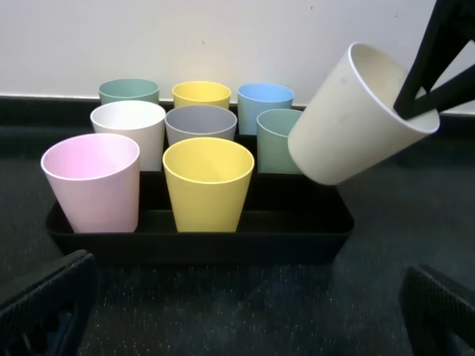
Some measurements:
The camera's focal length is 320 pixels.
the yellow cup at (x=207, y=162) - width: 63 mm
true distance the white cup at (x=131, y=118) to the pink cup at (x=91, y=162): 96 mm
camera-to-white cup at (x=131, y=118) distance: 357 mm
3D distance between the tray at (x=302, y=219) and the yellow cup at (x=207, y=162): 123 mm
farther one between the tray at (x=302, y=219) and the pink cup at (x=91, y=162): The tray
